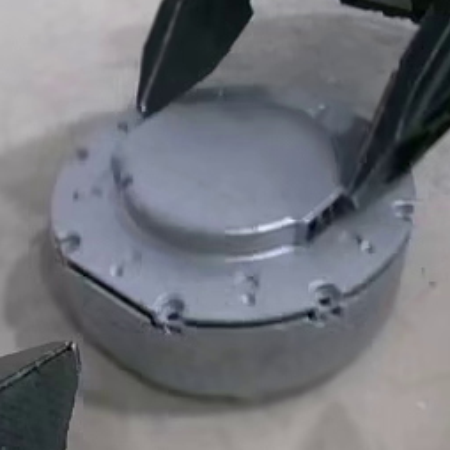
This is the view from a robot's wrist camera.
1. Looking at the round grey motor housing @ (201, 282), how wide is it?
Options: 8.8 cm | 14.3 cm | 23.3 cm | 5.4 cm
8.8 cm
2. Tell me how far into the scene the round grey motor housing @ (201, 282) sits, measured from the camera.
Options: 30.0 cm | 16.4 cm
16.4 cm
